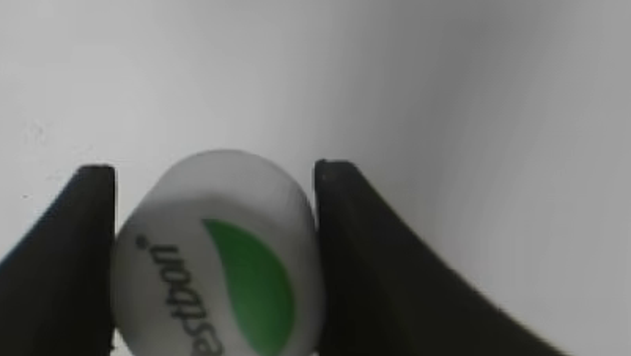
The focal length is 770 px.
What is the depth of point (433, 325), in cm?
7.5
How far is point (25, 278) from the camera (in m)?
0.086
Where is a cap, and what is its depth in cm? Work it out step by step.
Location: (216, 290)
Opposite edges: (111, 290), (320, 264)
Size in pixels = √((320 - 111)² + (290 - 264)²) = 211 px
Real size ≈ 2.9 cm
Distance from the camera = focal length × real size / size in pixels = 770 × 2.9 / 211 = 10.6 cm
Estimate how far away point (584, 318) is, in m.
0.255
